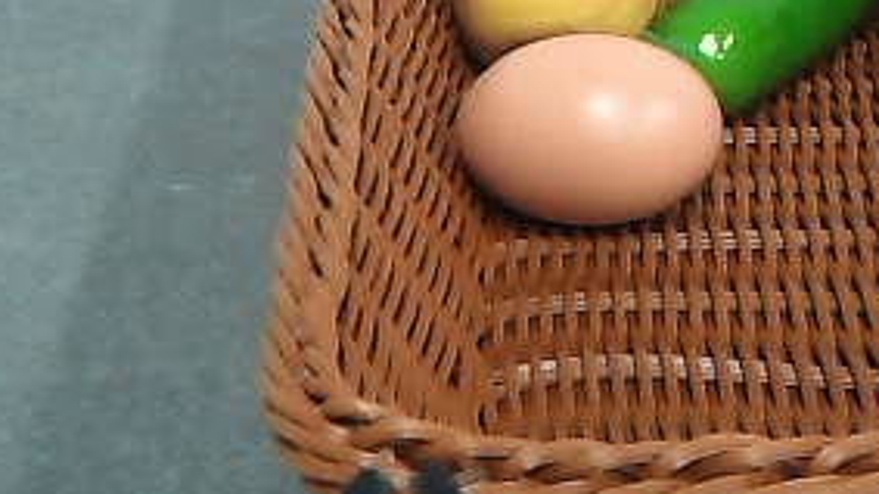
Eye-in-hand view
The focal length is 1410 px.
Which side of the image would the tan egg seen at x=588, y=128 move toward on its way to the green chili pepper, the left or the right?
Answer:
Right.
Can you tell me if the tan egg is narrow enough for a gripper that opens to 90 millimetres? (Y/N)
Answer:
Y.
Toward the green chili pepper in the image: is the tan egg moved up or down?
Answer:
Up.
